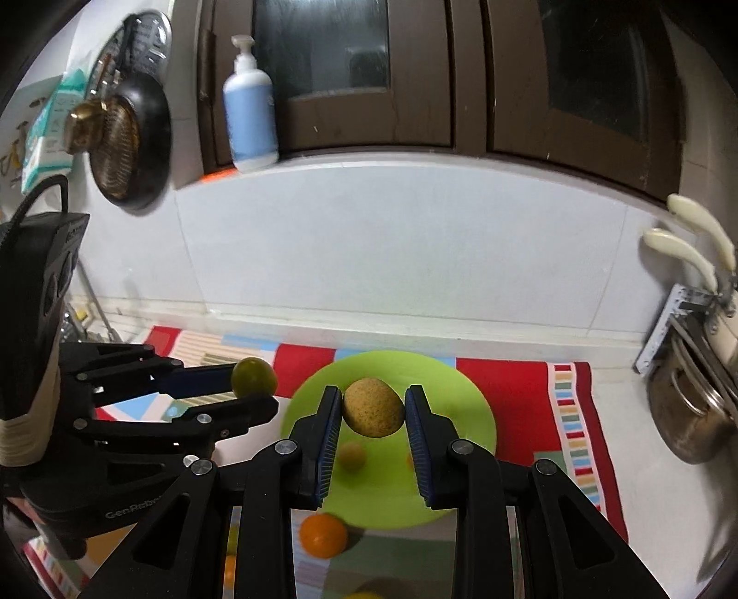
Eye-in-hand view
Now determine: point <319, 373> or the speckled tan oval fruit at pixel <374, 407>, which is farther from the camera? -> Point <319, 373>.
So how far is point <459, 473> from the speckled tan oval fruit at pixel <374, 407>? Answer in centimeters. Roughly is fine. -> Approx. 5 cm.
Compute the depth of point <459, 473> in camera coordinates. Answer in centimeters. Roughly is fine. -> Approx. 7 cm.
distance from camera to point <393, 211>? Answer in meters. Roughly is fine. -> Approx. 0.28 m.
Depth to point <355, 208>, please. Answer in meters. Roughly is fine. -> Approx. 0.29 m.
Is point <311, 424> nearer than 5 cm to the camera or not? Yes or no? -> No.
